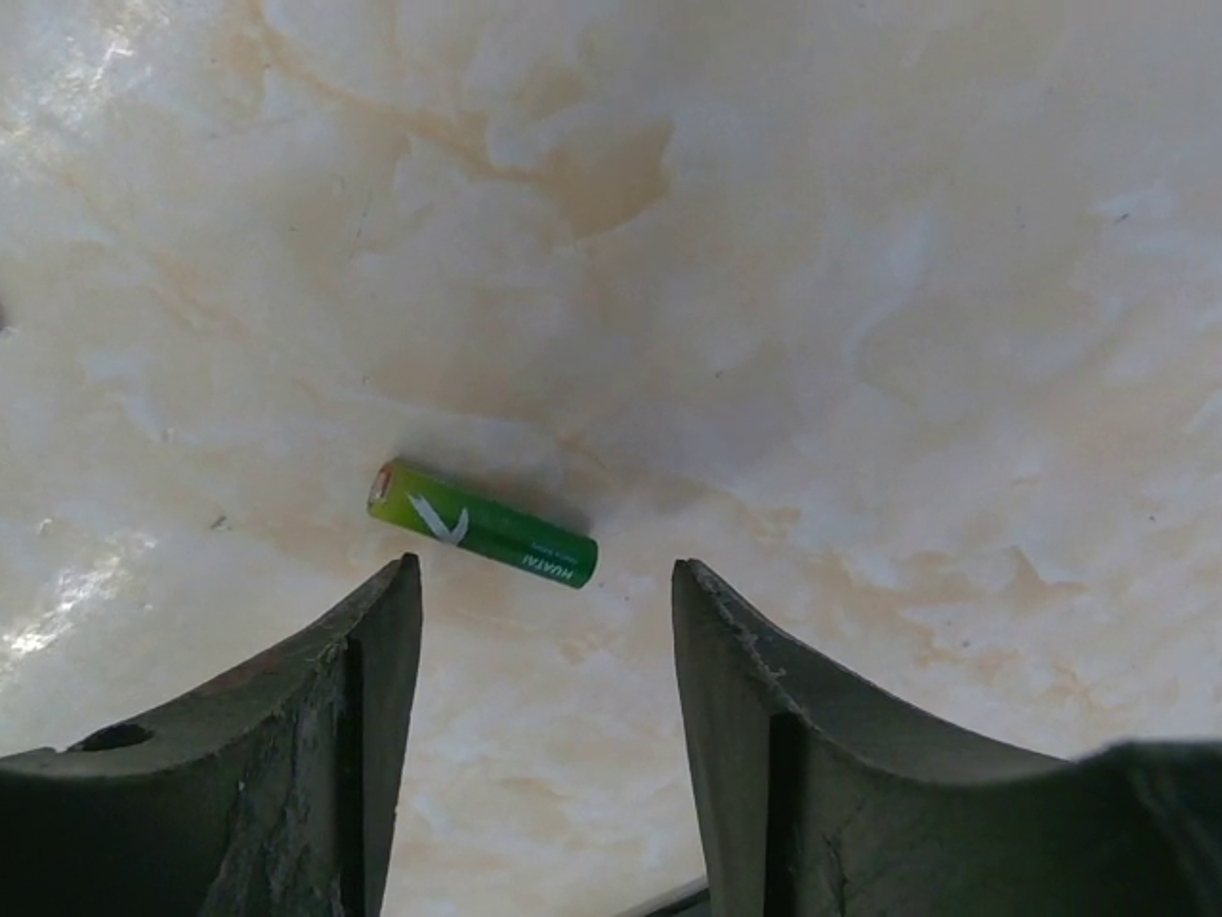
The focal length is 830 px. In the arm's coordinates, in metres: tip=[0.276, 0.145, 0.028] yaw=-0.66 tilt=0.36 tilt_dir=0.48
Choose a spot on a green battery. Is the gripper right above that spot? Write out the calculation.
Green battery: at (417, 501)
Where the gripper would land: (539, 550)
Offset right in the image: about -0.021 m
Offset up in the image: about 0.013 m
Image right, in the arm's axes = (cos(yaw), sin(yaw)) = (cos(-0.66), sin(-0.66)) = (0.790, -0.613)
Image up, in the arm's axes = (-sin(yaw), cos(yaw)) = (0.613, 0.790)
Move = offset right * image right + offset up * image up = -0.021 * (0.790, -0.613) + 0.013 * (0.613, 0.790) = (-0.009, 0.023) m
Goal = tip + move = (0.276, 0.145) + (-0.009, 0.023) = (0.267, 0.168) m
Distance to move = sqrt((-0.009)^2 + 0.023^2) = 0.025 m
Lined up (within 0.02 m)? 0.025 >= 0.02, so no
